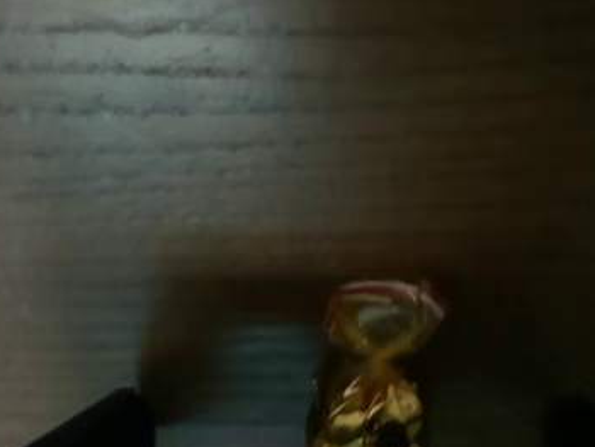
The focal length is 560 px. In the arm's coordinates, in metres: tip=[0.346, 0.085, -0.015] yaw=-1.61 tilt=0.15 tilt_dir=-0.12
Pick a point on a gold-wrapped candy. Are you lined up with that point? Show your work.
Gold-wrapped candy: pixel (373, 407)
Where the gripper would land: (357, 395)
Offset right in the picture: about 0.002 m
Offset up in the picture: about 0.008 m, ignoring height (the point only appears below the landing spot because of the viewpoint)
Picture right, in the arm's axes = (cos(yaw), sin(yaw)) = (cos(-1.61), sin(-1.61)) = (-0.039, -0.999)
Picture up, in the arm's axes = (-sin(yaw), cos(yaw)) = (0.999, -0.039)
Move = offset right * picture right + offset up * picture up = 0.002 * (-0.039, -0.999) + 0.008 * (0.999, -0.039) = (0.008, -0.002) m
New position = tip + move = (0.346, 0.085) + (0.008, -0.002) = (0.354, 0.083) m
Distance to move = sqrt(0.008^2 + (-0.002)^2) = 0.008 m
Lined up (within 0.02 m)? 0.008 < 0.02, so yes
